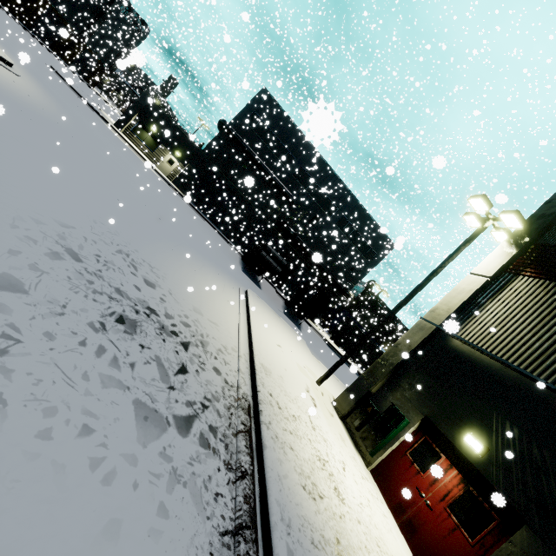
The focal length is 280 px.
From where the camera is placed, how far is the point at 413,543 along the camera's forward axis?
636cm

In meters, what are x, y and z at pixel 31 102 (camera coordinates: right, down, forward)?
(-10.22, -7.30, 11.54)

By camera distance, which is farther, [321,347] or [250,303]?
[321,347]

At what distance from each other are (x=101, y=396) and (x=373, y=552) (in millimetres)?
5418

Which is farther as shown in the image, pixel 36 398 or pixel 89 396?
pixel 89 396

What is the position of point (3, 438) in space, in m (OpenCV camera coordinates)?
(-2.30, 1.34, 2.32)

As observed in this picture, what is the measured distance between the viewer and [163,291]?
7.28 metres

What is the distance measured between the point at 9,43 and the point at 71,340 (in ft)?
89.4

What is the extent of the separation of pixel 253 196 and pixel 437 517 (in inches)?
1248

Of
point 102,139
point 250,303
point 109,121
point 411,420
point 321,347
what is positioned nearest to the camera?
point 411,420

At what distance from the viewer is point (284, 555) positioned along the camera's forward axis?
10.8 ft

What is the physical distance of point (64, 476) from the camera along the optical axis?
2.46 m

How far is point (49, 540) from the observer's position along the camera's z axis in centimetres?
208

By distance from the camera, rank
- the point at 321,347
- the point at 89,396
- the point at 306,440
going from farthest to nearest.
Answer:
the point at 321,347 > the point at 306,440 > the point at 89,396

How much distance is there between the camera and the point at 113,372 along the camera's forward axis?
3.81 meters

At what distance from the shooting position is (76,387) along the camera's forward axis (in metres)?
3.22

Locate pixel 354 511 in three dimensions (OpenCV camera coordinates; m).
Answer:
(1.56, 4.73, 5.64)

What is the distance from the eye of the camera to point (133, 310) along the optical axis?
541 centimetres

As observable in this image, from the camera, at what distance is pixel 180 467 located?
3.48 m

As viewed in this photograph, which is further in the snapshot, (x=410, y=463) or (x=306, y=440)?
(x=410, y=463)

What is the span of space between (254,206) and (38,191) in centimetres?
2818

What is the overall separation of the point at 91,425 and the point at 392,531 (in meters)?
7.03

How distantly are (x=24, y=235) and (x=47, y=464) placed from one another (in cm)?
383
